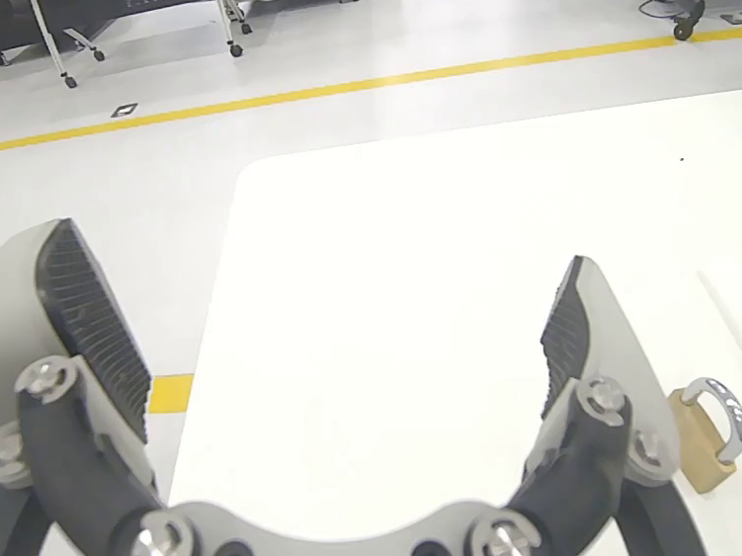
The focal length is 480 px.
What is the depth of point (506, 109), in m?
1.77
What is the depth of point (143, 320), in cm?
131.0
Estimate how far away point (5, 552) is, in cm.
6.8
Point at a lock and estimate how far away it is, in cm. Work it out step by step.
Pixel: (703, 436)
Edges: (701, 378), (721, 481)
Span in pixels = √((721 − 701)² + (481 − 378)²) = 105 px
True span ≈ 5.1 cm
Depth = focal length × true span / span in pixels = 480 × 5.1 / 105 = 23.3 cm
